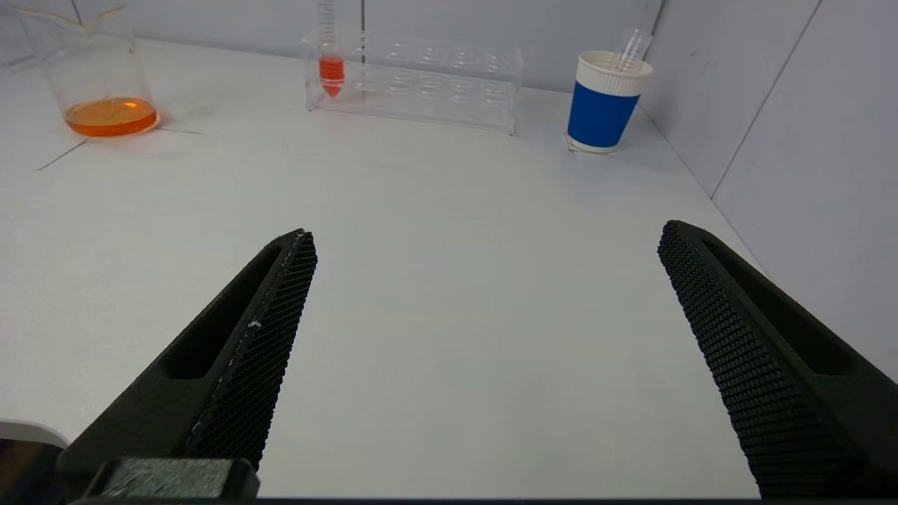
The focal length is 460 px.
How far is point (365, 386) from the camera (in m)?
0.244
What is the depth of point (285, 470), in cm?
20.4
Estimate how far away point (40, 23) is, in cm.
35.4
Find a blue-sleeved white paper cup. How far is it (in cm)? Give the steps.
Pixel: (609, 88)
Endpoints: (589, 151), (613, 70)
Size in the image = √((613 − 589)² + (151 − 70)²) = 84 px
Real size ≈ 8.7 cm
Depth = focal length × real size / size in the image = 460 × 8.7 / 84 = 47.6 cm
